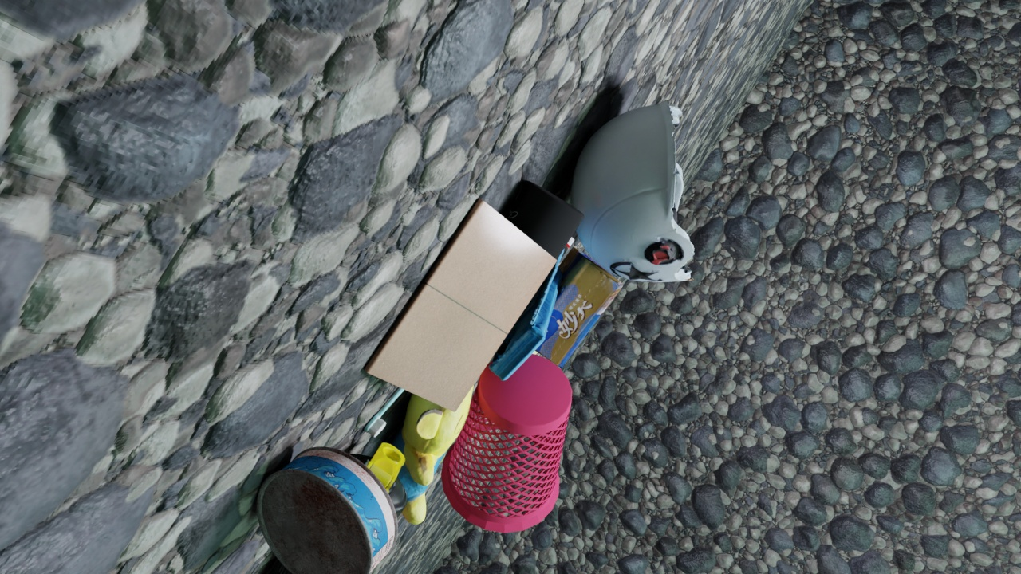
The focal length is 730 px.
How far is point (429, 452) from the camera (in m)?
0.94
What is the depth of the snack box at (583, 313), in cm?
114.9
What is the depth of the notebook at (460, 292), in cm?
78.8
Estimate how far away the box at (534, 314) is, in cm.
100.2
